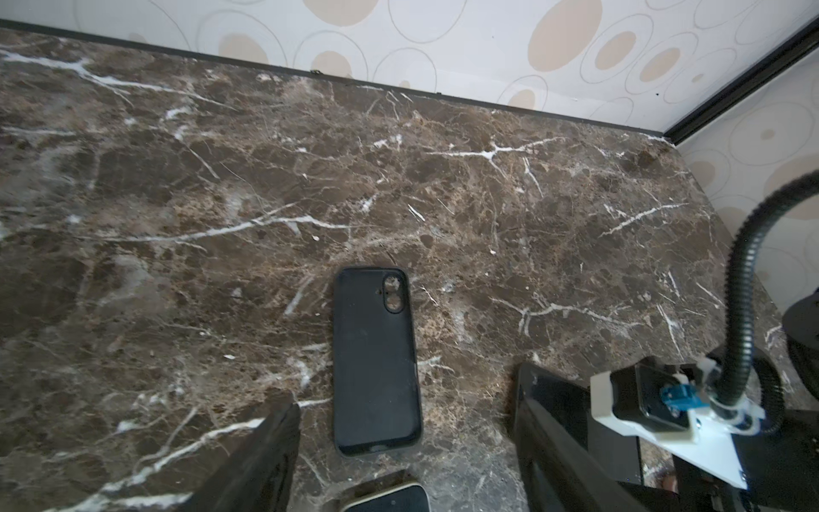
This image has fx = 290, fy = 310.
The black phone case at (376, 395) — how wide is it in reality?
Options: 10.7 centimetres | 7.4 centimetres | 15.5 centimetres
7.4 centimetres
